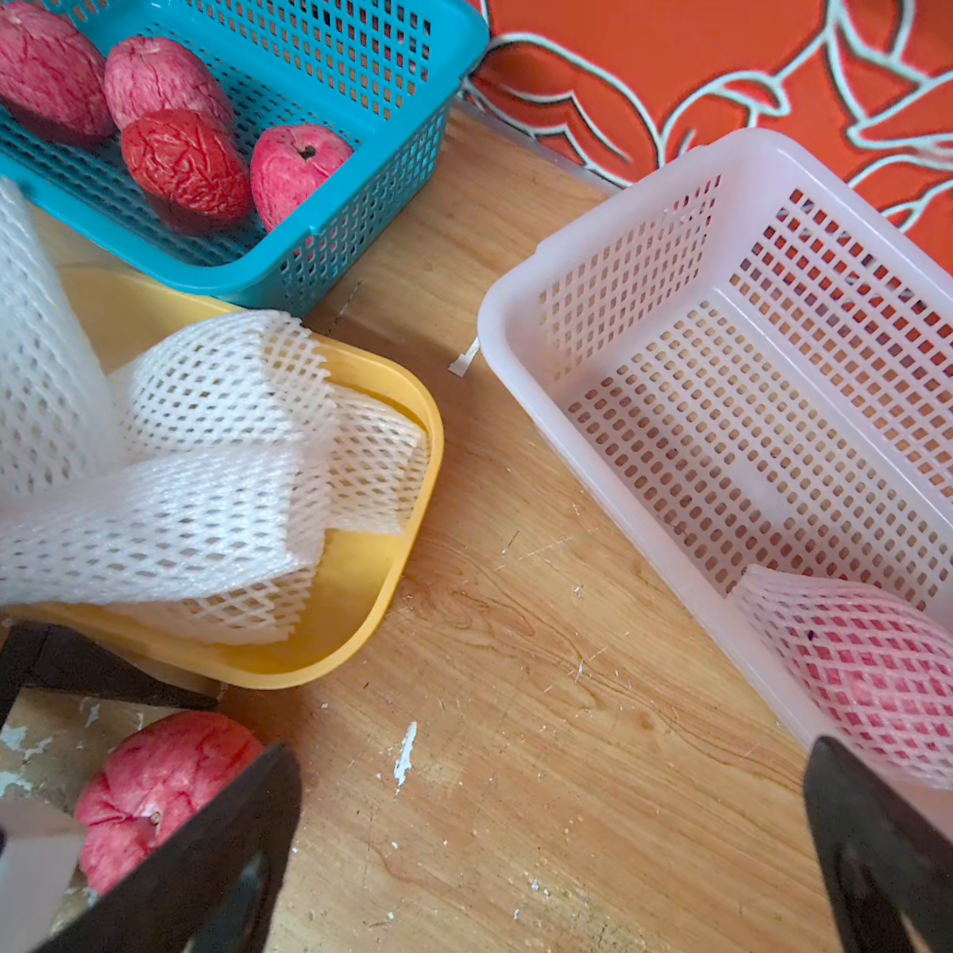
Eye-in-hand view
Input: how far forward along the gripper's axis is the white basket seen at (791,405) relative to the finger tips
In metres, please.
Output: 0.317 m.
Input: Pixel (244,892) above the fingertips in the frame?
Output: No.
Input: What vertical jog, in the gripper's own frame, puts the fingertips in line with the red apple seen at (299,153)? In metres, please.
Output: Up 0.101 m.
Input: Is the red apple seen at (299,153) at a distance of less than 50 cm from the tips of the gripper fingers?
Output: Yes.
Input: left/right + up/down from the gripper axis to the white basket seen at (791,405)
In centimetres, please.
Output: Right 17.4 cm, down 5.4 cm.
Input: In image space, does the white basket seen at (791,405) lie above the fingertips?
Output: Yes.
